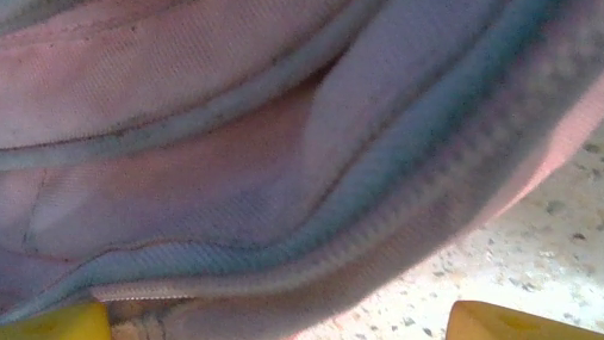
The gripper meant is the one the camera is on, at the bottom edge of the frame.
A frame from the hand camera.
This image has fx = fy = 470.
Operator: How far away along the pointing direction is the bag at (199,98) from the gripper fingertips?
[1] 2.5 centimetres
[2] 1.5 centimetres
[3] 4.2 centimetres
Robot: [1]
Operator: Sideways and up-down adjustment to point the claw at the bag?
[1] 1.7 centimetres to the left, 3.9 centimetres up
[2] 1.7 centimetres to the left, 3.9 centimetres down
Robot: [1]
